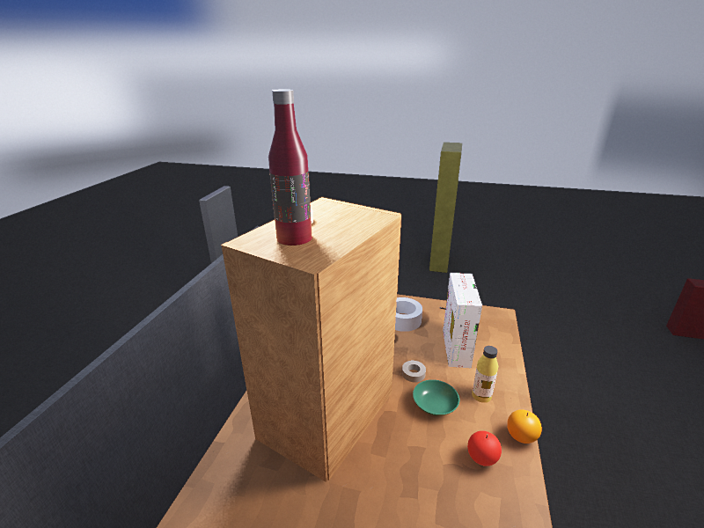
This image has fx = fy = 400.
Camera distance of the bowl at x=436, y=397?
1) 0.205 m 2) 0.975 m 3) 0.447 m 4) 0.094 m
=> 2
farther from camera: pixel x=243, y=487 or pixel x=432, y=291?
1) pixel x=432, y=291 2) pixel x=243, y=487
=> 1
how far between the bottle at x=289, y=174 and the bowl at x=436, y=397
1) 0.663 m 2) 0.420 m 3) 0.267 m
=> 1
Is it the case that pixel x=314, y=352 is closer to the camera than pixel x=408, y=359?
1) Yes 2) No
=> 1
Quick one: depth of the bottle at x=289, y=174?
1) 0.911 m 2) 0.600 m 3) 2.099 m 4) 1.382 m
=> 2
